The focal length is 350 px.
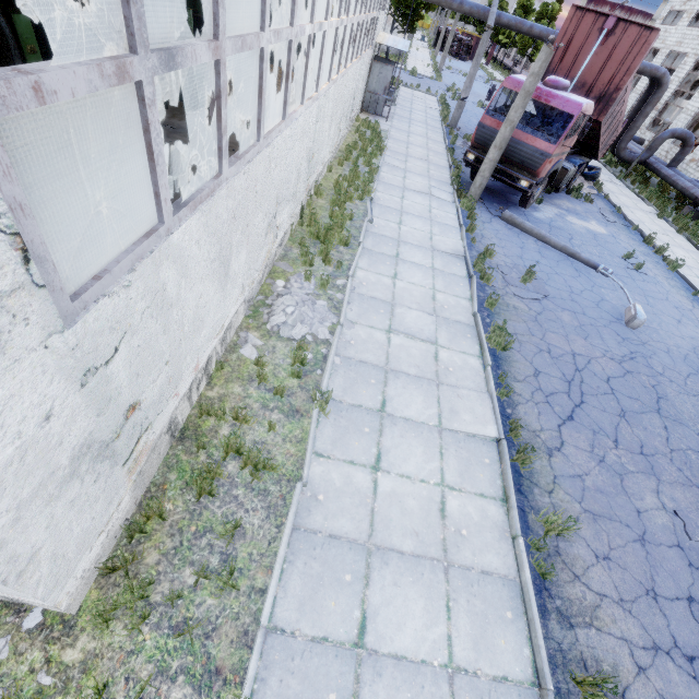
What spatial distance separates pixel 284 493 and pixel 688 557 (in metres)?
6.12

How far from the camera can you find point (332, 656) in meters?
3.55

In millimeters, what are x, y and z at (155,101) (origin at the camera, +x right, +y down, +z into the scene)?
(-1420, -1820, 2561)

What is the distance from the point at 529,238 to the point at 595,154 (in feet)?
31.2

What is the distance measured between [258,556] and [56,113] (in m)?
11.7

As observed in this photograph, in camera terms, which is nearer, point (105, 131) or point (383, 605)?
point (383, 605)

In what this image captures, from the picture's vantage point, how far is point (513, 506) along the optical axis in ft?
16.4

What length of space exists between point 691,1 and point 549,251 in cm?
3801

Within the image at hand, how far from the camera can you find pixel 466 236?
36.8ft

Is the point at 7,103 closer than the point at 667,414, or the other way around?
the point at 7,103

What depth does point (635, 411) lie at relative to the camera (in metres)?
7.27

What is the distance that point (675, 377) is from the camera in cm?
848

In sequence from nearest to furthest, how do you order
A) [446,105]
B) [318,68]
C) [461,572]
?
1. [461,572]
2. [318,68]
3. [446,105]

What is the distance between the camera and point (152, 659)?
3.25 meters

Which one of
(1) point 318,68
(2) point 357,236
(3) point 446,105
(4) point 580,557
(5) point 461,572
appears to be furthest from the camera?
(3) point 446,105

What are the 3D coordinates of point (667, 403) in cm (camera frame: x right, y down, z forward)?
(702, 119, 770)

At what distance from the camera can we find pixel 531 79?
10.5m

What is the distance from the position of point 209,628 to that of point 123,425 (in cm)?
220

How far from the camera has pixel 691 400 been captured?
7.99m

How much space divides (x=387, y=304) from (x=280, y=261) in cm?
262

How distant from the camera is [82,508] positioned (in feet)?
9.77

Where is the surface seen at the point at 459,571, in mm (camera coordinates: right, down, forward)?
(1375, 2785, 4379)

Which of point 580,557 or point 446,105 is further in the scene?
point 446,105
